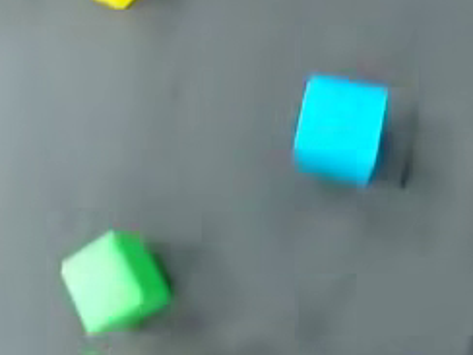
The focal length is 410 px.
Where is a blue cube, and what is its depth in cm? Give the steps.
Position in the image: (340, 127)
Opposite edges: (299, 121), (381, 137)
Size in the image = sqrt((381 - 299)^2 + (137 - 121)^2) = 84 px
Real size: about 3.0 cm
Depth = focal length * real size / size in the image = 410 * 3.0 / 84 = 14.6 cm
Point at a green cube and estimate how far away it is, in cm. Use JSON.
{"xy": [115, 282], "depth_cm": 14.6}
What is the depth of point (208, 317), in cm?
17.0
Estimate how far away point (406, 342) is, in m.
0.157
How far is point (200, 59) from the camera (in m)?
0.187
